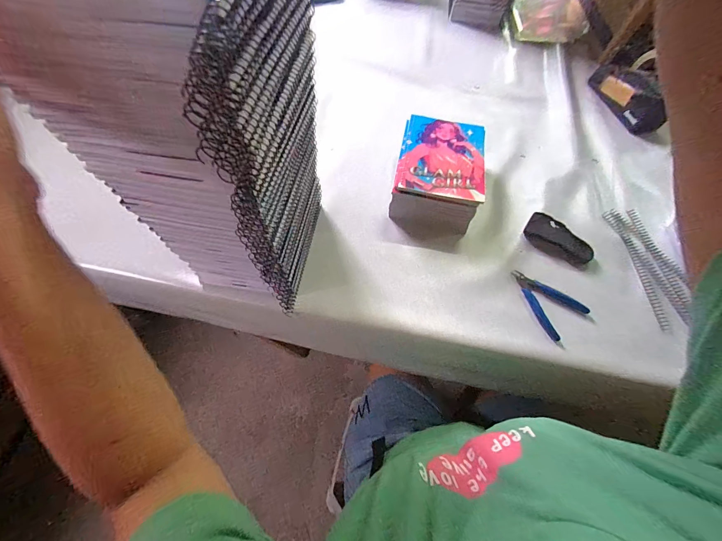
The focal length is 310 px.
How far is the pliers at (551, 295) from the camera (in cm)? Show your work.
Edges: (512, 271), (589, 314)
Real size parallel to the image plane ≈ 14.7 cm
Size in pixels = √((589 − 512)² + (314 − 271)²) = 88 px
Distance = focal length × real size / size in pixels = 310 × 14.7 / 88 = 51.8 cm
